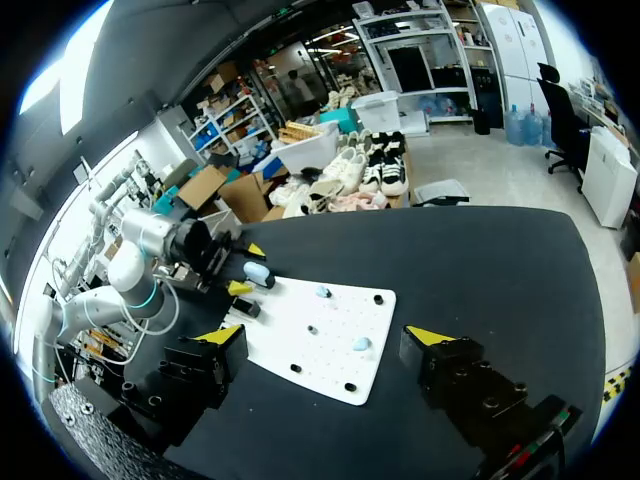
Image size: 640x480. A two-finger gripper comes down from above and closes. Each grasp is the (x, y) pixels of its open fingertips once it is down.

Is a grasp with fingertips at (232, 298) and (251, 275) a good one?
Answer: No

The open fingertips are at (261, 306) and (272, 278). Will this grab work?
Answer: No

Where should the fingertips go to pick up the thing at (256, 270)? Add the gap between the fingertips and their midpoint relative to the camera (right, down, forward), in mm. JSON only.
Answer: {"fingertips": [[259, 289], [268, 265]], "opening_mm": 53, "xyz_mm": [-106, 46, 359]}

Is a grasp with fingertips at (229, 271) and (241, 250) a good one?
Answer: No

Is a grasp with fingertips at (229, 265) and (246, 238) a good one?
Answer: Yes

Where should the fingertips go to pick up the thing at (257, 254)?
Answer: [[242, 268], [256, 241]]

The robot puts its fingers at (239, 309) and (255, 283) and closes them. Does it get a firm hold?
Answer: No

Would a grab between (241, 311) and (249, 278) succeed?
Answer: No

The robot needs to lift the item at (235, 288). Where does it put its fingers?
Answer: [[235, 298], [261, 289]]

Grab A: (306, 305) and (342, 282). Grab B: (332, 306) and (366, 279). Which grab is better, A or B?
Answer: A

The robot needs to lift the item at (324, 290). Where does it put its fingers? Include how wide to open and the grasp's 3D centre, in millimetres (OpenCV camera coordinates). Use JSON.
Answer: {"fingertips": [[321, 304], [327, 284]], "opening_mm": 35, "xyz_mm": [0, 66, 317]}

